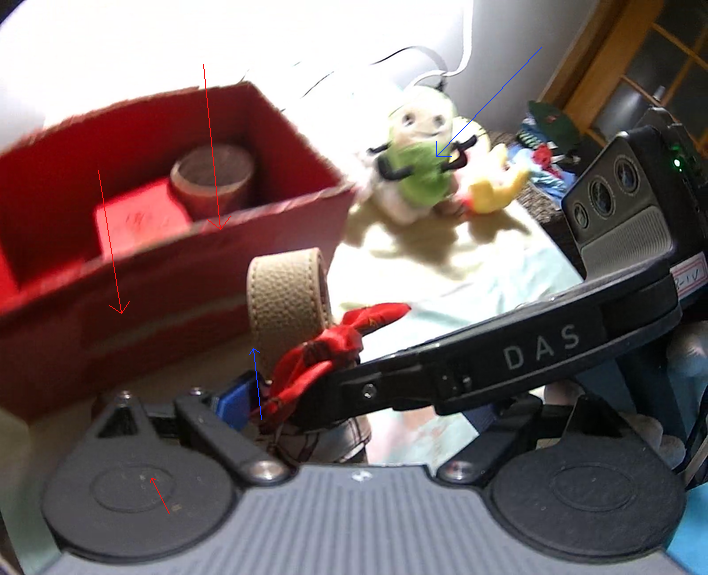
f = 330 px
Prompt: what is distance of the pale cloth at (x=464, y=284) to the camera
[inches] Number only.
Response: 13.7

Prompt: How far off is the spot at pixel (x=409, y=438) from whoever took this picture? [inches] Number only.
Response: 9.2

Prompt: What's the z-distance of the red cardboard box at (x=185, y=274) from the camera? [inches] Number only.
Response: 5.9

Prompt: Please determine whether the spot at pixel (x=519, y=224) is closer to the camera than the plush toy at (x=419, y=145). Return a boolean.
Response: False

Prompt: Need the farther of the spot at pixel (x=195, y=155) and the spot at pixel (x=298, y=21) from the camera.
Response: spot at pixel (x=298, y=21)

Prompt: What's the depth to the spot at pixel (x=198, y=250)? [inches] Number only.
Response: 5.7

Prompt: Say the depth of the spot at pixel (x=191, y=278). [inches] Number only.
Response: 6.2

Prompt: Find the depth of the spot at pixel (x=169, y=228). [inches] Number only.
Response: 8.9

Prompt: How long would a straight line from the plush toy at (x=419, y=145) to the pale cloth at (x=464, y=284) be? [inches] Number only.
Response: 6.1

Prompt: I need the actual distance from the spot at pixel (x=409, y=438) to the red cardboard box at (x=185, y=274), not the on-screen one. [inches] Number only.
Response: 7.6

